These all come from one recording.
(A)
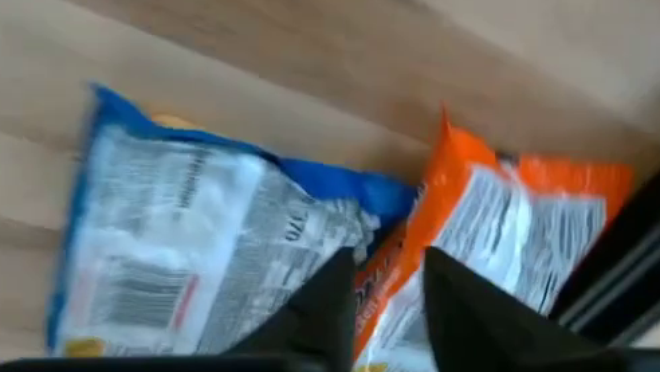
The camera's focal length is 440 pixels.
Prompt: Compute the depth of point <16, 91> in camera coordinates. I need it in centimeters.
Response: About 13.7 cm

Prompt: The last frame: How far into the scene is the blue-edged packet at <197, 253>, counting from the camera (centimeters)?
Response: About 14.9 cm

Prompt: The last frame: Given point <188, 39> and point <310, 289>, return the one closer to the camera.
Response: Point <310, 289>

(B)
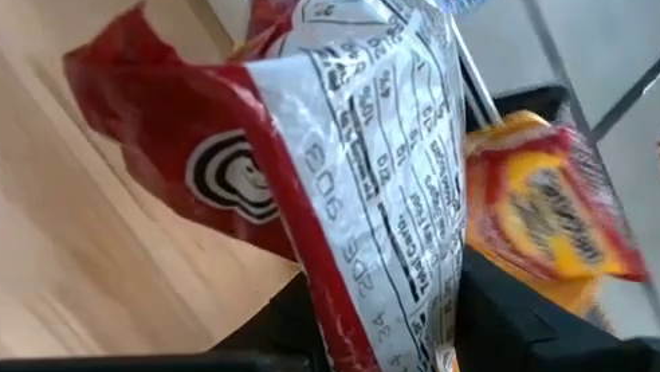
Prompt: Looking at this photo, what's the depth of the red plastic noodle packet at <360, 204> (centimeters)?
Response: About 6.1 cm

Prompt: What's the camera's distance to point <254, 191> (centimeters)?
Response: About 6.5 cm

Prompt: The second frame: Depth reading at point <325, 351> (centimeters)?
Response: About 6.3 cm

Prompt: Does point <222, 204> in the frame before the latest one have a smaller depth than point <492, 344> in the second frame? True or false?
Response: False

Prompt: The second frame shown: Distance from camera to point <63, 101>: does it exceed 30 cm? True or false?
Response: False

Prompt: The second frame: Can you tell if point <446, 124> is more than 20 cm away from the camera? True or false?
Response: False

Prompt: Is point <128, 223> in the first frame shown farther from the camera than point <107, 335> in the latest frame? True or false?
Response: False

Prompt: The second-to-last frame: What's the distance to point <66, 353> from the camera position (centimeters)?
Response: About 16.2 cm

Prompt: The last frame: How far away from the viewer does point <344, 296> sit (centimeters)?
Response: About 6.2 cm

